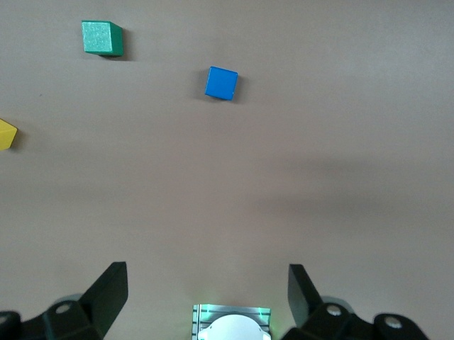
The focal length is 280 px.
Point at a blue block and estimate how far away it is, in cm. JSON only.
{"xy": [221, 81], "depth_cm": 48.1}
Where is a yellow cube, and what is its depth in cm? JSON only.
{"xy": [8, 131], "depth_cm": 53.0}
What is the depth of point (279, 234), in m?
0.632
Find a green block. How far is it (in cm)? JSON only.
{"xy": [103, 37], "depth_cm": 45.9}
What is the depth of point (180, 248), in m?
0.642
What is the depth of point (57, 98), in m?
0.539
